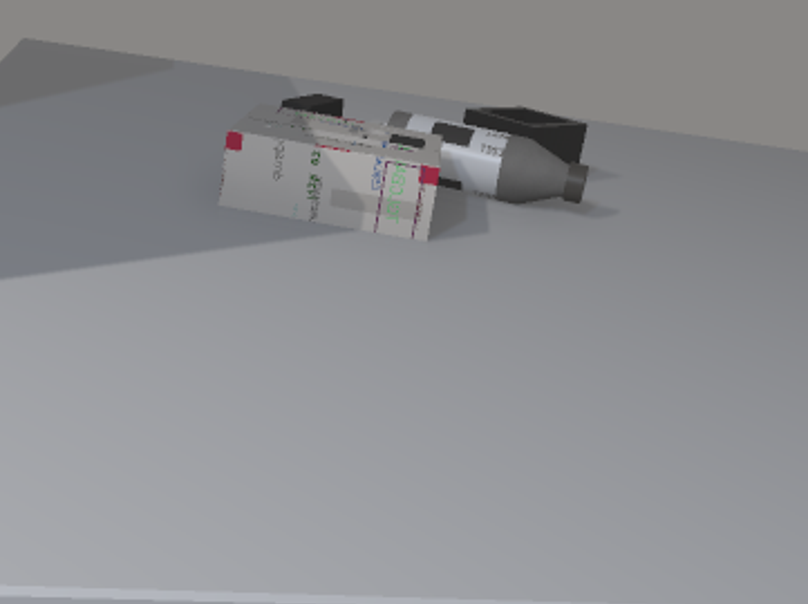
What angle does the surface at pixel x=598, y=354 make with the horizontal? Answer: 0 deg.
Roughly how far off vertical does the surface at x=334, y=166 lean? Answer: 0 deg.
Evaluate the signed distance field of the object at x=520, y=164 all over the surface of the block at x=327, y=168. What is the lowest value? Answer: 2.6cm.
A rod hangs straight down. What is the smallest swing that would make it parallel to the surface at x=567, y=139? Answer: 0 deg.
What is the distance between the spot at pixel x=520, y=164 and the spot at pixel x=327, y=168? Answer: 19.0cm.
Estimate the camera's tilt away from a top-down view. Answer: 72 deg.
